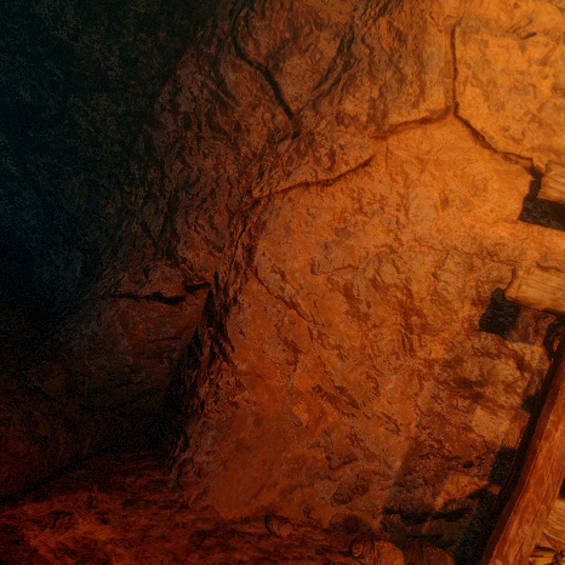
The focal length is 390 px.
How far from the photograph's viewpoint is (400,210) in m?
3.10

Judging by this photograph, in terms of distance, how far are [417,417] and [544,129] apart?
2371 millimetres

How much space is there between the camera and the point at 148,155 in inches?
162

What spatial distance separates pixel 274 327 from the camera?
3.21 metres

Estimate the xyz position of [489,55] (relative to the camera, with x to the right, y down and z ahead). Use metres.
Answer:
(1.54, -1.69, 2.94)

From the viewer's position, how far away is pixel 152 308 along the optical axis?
3550 millimetres

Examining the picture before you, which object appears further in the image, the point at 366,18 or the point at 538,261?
the point at 366,18

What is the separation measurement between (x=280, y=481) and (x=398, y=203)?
7.84 ft

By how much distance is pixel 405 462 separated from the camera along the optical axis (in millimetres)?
3088

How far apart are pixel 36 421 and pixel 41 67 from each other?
3.93 m

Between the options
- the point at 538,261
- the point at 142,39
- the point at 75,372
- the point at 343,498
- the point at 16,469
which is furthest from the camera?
the point at 142,39

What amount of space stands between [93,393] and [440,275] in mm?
3143

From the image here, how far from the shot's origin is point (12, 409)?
9.35 feet

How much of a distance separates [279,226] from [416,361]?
62.5 inches

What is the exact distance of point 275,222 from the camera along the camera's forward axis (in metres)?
3.29

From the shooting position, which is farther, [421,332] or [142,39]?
[142,39]

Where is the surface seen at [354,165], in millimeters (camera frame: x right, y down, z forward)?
(585, -941, 3171)

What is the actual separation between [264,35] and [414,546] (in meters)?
4.50

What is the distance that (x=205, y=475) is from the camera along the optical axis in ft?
9.31

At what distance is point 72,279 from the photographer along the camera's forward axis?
426cm

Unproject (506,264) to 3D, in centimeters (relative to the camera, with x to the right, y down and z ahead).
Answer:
(170, -13, 293)

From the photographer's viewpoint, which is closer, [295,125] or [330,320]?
[330,320]

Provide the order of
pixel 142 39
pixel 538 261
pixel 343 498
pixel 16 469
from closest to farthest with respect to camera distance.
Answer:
1. pixel 16 469
2. pixel 538 261
3. pixel 343 498
4. pixel 142 39
